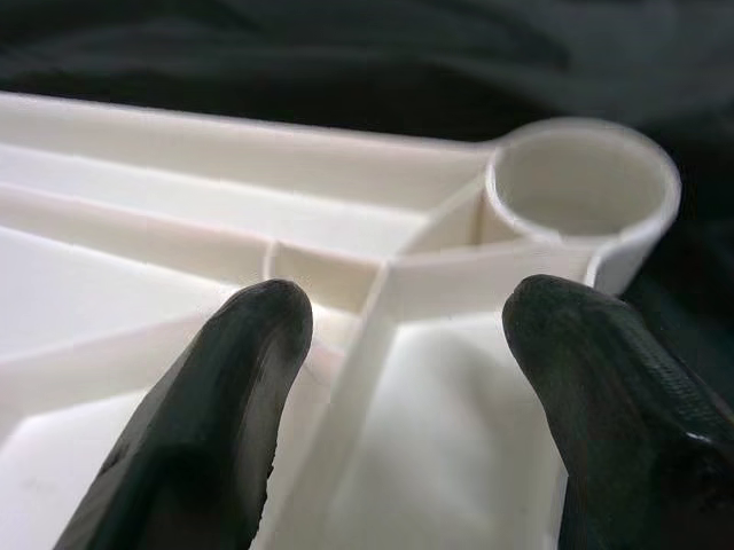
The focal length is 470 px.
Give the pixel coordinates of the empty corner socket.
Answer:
[578, 188]

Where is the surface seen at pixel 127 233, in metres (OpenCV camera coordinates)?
(-0.098, -0.018, 0.186)

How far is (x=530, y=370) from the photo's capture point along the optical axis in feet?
0.287

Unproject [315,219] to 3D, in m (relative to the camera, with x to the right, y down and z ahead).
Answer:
(-0.023, -0.024, 0.194)

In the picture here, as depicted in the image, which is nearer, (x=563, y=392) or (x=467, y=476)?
(x=563, y=392)

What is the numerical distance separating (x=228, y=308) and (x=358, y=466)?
0.067 metres

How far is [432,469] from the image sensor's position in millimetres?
122

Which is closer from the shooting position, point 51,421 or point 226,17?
point 51,421

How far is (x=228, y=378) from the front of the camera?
0.064m

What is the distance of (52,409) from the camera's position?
149 millimetres

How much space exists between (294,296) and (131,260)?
0.421 feet

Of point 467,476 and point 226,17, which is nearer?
point 467,476

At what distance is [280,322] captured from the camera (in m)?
0.082

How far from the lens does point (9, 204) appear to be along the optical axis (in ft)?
0.687

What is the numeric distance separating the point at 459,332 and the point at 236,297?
8.1 cm

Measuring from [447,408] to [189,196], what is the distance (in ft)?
0.503

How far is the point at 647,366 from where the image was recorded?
0.208ft

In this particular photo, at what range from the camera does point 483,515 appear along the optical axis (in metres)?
0.113
